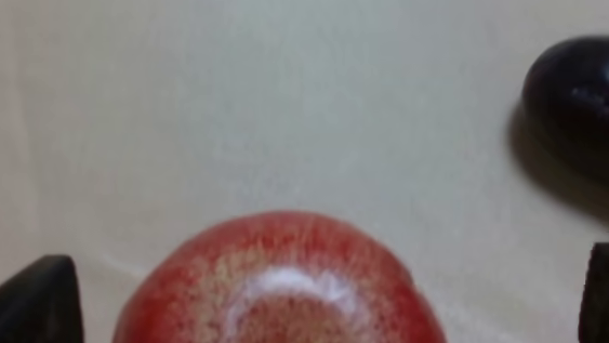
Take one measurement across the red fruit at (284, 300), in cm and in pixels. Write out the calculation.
Real span ≈ 5.9 cm
Opposite edges: (131, 300), (424, 300)
Span in the image = 424 − 131 = 293 px
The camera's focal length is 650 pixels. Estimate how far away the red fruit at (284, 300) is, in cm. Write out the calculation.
Distance from the camera = focal length × real span / span in the image = 650 × 5.9 / 293 = 13.1 cm
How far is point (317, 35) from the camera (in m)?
0.233
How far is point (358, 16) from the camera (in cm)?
23.8
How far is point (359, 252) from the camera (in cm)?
12.9
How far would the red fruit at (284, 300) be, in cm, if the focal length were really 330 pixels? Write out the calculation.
Distance from the camera = focal length × real span / span in the image = 330 × 5.9 / 293 = 6.6 cm
